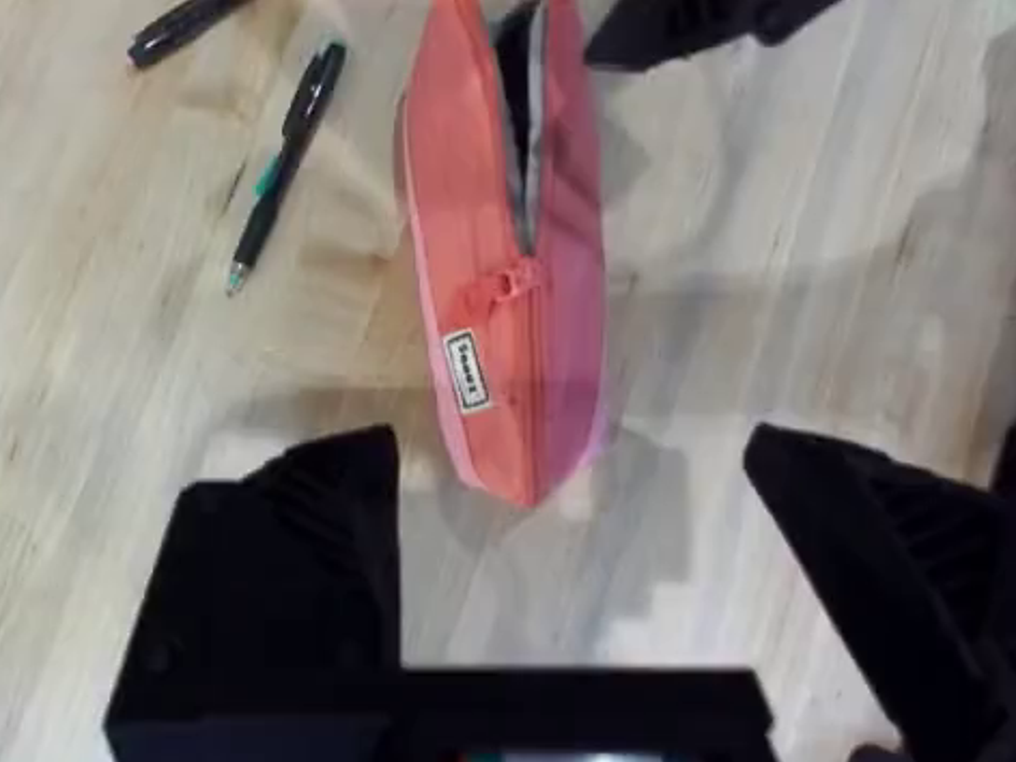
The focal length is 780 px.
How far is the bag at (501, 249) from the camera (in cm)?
35.0
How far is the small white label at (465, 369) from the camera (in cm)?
34.1
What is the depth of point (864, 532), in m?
0.141
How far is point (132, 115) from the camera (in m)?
0.414
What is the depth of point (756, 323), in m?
0.399
